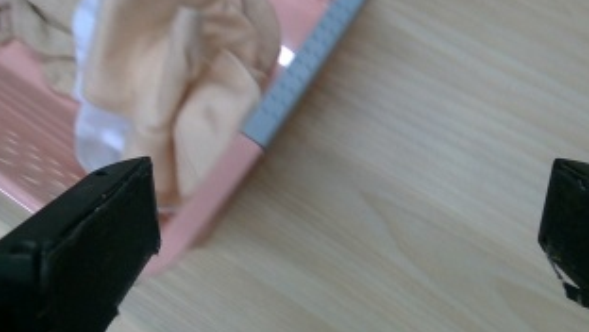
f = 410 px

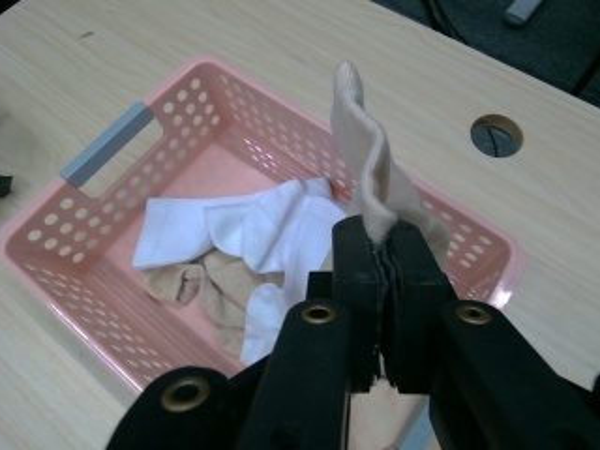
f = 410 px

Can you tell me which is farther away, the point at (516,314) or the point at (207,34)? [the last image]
the point at (207,34)
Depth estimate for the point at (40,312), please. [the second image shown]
about 35.7 cm
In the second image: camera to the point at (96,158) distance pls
about 31.2 cm
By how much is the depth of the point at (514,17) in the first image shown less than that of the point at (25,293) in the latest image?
11.6 cm
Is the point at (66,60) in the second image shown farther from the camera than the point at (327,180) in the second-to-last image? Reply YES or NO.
YES
